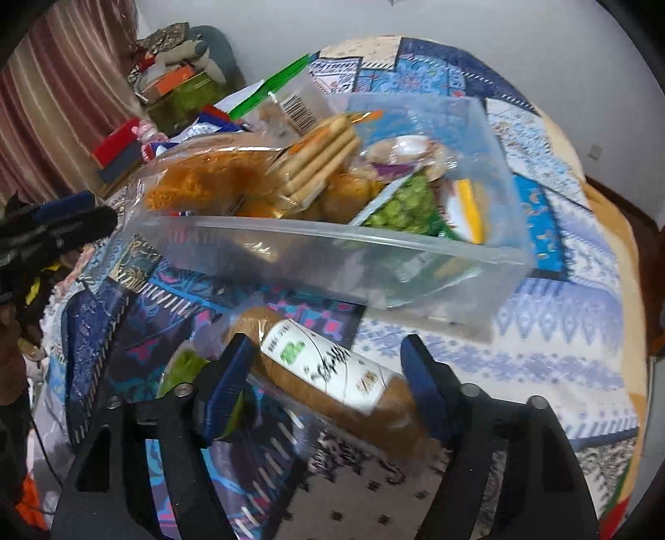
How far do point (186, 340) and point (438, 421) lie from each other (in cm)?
16.5

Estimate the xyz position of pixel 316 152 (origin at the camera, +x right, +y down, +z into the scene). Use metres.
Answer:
(-0.005, -0.068, 0.130)

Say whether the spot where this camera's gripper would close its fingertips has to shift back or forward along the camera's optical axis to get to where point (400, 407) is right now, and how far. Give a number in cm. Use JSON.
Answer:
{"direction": "back", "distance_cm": 4.0}

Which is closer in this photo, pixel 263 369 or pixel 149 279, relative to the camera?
pixel 263 369

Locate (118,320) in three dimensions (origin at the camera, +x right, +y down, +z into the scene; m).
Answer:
(-0.203, 0.044, 0.189)

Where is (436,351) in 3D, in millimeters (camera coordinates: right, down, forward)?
(61, 42, 129)

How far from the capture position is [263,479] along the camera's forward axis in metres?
0.105

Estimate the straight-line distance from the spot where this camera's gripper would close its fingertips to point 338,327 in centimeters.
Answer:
2.0

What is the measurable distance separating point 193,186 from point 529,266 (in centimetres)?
14.9

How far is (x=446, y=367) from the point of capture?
8.2 centimetres

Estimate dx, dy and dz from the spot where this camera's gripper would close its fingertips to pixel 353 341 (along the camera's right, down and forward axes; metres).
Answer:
(0.015, 0.000, 0.011)

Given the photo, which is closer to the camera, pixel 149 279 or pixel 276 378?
pixel 276 378

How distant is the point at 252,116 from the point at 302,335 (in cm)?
16.5

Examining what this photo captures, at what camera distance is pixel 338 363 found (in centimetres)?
10.4

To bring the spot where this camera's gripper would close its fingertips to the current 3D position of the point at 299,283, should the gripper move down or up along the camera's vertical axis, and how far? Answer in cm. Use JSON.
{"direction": "up", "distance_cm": 3.2}

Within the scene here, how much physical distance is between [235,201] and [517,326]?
0.182 m

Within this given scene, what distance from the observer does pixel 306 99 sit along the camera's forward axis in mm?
148

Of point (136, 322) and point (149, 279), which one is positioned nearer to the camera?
point (136, 322)

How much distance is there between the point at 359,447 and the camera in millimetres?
109

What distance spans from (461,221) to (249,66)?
1740 millimetres

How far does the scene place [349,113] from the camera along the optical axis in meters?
0.137

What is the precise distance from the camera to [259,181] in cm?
12.5

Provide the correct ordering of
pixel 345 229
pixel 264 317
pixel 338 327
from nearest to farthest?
1. pixel 345 229
2. pixel 264 317
3. pixel 338 327

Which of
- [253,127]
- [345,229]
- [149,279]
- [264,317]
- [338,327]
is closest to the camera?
[345,229]

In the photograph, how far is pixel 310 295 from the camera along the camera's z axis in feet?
0.534

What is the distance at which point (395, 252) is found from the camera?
9.3 centimetres
